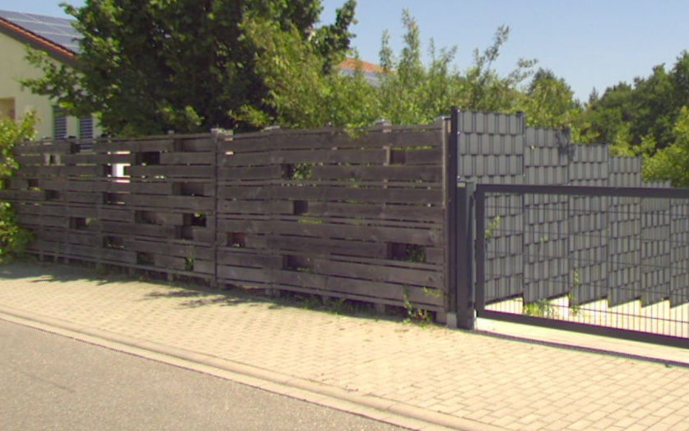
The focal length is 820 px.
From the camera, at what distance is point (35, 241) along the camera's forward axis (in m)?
13.4

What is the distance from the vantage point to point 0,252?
1324 cm

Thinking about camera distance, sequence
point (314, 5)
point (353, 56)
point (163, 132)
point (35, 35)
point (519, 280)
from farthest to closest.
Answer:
point (35, 35) → point (163, 132) → point (314, 5) → point (353, 56) → point (519, 280)

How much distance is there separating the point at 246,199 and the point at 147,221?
2.40 metres

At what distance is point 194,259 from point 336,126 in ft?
9.12

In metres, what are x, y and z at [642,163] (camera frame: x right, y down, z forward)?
(3.93, -0.65, 10.45)

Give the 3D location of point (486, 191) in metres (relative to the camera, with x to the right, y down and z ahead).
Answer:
(1.27, -0.21, 7.28)

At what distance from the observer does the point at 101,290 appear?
35.5 ft

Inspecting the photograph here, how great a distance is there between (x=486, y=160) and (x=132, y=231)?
5593mm

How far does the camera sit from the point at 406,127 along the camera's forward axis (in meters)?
8.94

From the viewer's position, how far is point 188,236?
425 inches

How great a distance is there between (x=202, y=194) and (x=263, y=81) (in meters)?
1.57

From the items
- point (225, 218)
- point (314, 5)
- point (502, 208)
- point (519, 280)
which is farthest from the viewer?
point (314, 5)

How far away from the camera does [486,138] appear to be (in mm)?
7767

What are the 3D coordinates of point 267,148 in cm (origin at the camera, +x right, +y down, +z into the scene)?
(-84, -73, 932)

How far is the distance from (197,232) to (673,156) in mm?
19963

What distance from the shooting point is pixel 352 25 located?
441 inches

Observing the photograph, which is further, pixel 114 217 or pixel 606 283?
pixel 114 217

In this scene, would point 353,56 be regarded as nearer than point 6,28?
Yes

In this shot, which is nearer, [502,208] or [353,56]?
[502,208]

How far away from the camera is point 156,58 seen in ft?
38.8

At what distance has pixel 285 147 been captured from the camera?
9.11m

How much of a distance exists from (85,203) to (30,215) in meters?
1.73
